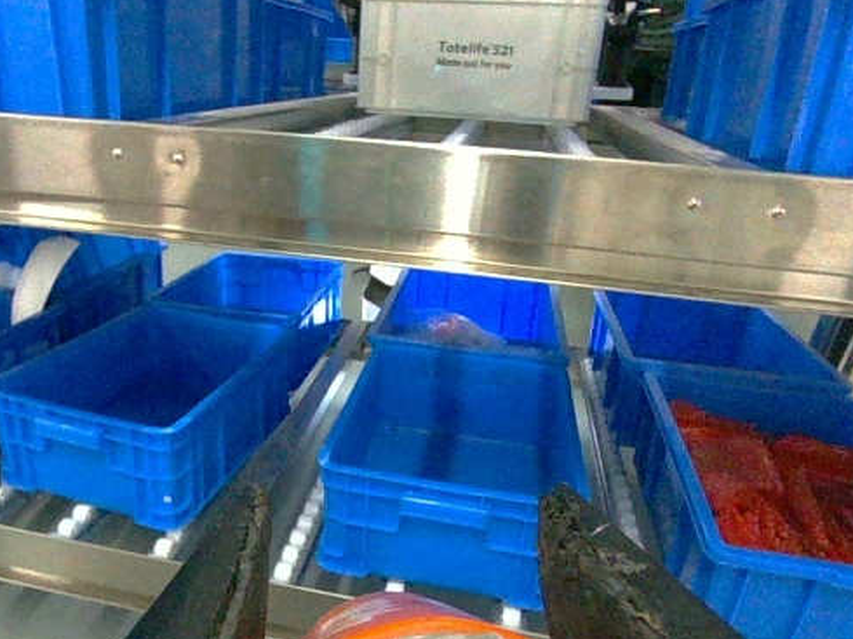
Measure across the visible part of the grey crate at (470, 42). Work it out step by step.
Actual span ≈ 36.8 cm
Edges: (361, 39), (599, 46)
Span in the image = √((599 − 361)² + (46 − 39)²) = 238 px
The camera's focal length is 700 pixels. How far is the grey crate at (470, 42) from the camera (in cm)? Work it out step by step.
Depth = focal length × actual span / span in the image = 700 × 36.8 / 238 = 108.2 cm
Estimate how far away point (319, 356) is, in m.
1.488
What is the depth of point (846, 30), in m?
0.485
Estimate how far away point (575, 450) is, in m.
0.916
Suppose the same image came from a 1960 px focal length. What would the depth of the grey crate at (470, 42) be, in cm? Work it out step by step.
Depth = focal length × actual span / span in the image = 1960 × 36.8 / 238 = 303.1 cm
